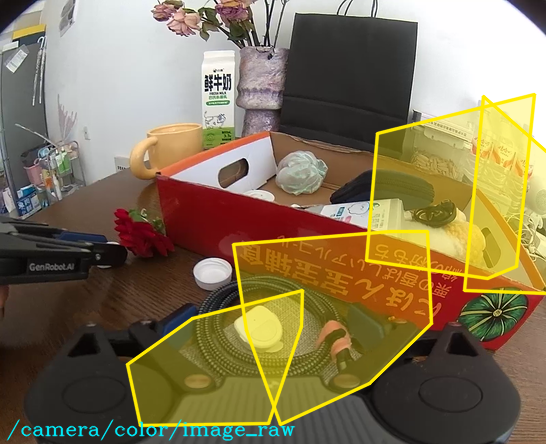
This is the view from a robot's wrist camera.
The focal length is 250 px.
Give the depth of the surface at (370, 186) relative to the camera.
About 0.186 m

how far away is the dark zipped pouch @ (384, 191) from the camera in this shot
About 0.177 m

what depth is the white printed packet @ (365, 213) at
About 0.169 m

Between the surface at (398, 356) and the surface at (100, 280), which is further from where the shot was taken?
The surface at (100, 280)

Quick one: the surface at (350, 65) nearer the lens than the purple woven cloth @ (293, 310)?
Nope

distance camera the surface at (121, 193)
About 0.329 m

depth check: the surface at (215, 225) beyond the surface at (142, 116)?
Nope

